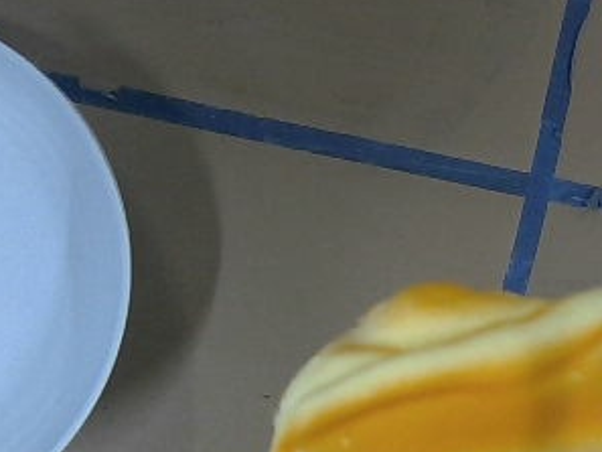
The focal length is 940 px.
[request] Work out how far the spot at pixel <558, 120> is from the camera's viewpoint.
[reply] approx. 38.3 cm
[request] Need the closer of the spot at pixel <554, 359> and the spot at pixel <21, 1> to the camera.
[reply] the spot at pixel <554, 359>
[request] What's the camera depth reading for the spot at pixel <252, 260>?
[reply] approx. 39.4 cm
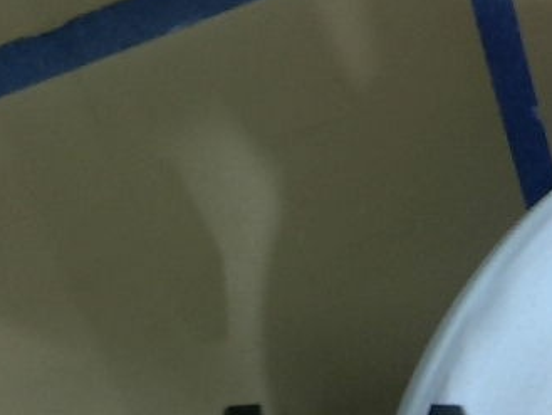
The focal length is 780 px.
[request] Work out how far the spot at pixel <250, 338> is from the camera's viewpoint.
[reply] approx. 18.9 cm
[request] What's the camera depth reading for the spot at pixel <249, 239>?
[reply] approx. 18.2 cm
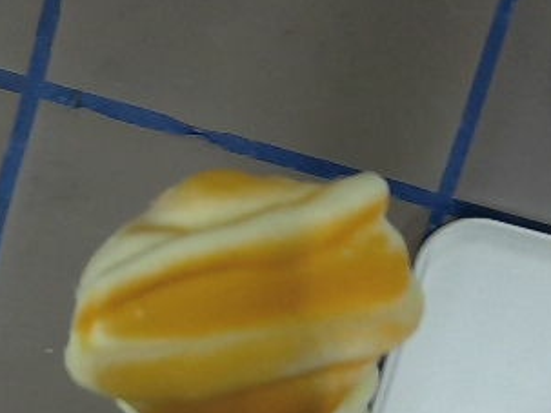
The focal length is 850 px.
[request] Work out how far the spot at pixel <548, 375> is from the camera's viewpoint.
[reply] approx. 52.7 cm
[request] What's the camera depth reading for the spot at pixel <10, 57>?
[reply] approx. 43.0 cm
